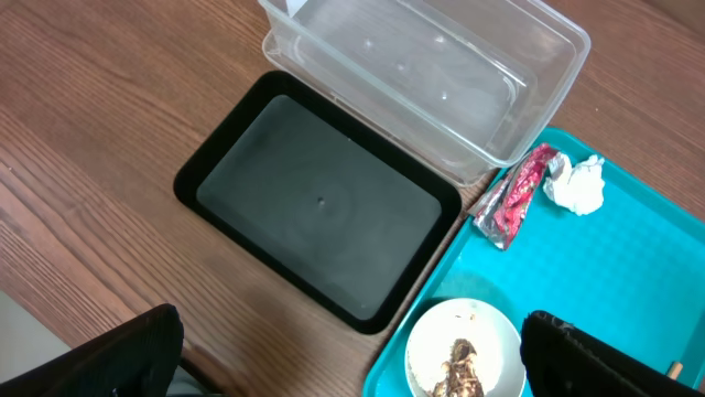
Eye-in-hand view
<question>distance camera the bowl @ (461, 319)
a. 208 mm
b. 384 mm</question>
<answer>b</answer>
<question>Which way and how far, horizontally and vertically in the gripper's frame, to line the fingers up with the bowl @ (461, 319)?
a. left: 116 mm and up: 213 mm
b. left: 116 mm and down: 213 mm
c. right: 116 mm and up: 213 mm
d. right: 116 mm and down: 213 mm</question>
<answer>d</answer>
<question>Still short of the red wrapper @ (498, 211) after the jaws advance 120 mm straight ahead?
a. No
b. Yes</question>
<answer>b</answer>
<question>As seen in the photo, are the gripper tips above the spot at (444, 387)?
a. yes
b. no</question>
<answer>a</answer>
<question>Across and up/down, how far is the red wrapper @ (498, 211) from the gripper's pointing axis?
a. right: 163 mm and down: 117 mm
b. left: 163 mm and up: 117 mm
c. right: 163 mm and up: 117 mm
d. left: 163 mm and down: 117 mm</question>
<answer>a</answer>
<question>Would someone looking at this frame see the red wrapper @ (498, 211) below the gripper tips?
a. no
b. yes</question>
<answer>a</answer>
